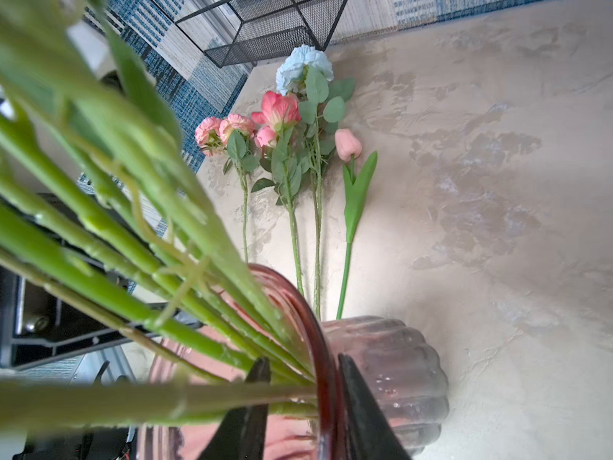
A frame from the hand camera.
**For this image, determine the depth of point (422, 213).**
approx. 12.0 in

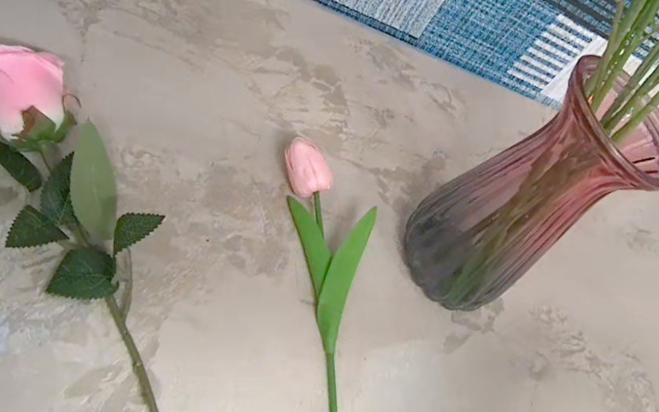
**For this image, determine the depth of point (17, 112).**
approx. 14.0 in

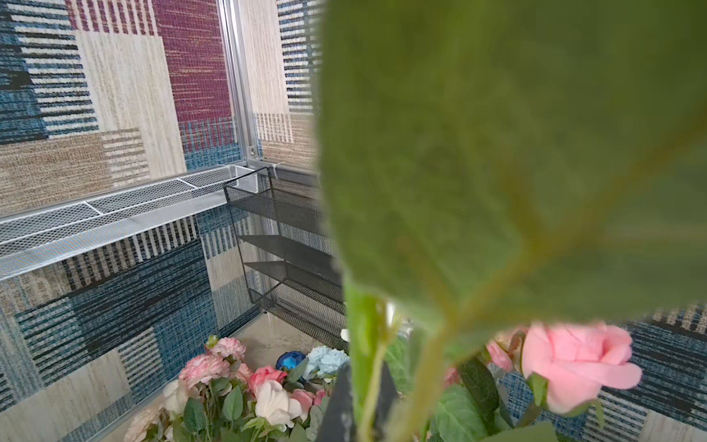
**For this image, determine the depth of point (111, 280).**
approx. 26.0 in

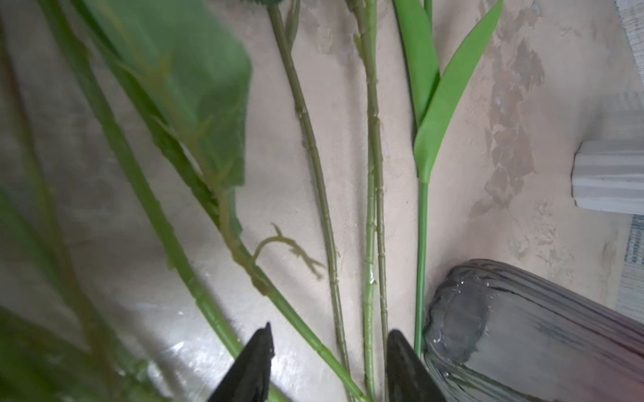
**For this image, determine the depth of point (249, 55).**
approx. 4.7 in

